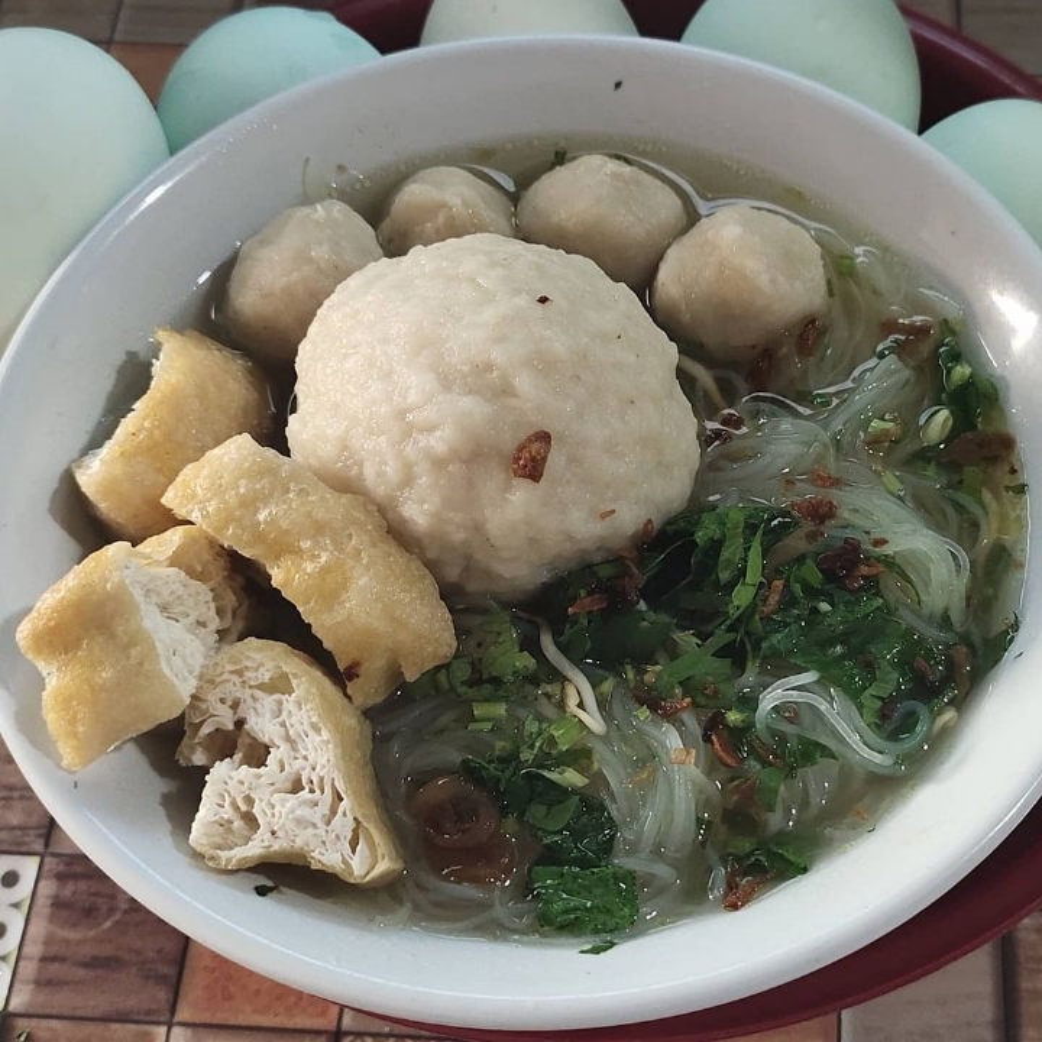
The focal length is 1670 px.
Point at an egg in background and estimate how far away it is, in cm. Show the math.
Position in the image: (253, 65)
Edges: (158, 106), (346, 28)
Apparent span = sqrt((346 - 158)^2 + (106 - 28)^2) = 204 px
Real span: about 4.3 cm
Distance from the camera = focal length * real span / apparent span = 1670 * 4.3 / 204 = 35.2 cm
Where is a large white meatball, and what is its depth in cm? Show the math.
Position in the image: (497, 408)
Edges: (306, 342), (693, 478)
Apparent span = sqrt((693 - 306)^2 + (478 - 342)^2) = 410 px
Real span: about 7.1 cm
Distance from the camera = focal length * real span / apparent span = 1670 * 7.1 / 410 = 28.9 cm
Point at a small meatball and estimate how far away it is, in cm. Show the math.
Position in the image: (604, 216)
Edges: (523, 196), (678, 235)
Apparent span = sqrt((678 - 523)^2 + (235 - 196)^2) = 160 px
Real span: about 3.2 cm
Distance from the camera = focal length * real span / apparent span = 1670 * 3.2 / 160 = 33.4 cm
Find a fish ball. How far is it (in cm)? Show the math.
Position in the image: (740, 282)
Edges: (651, 306), (821, 261)
Apparent span = sqrt((821 - 651)^2 + (306 - 261)^2) = 176 px
Real span: about 3.4 cm
Distance from the camera = focal length * real span / apparent span = 1670 * 3.4 / 176 = 32.3 cm
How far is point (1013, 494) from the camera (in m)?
0.312
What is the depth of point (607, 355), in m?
0.291
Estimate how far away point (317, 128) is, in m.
0.333
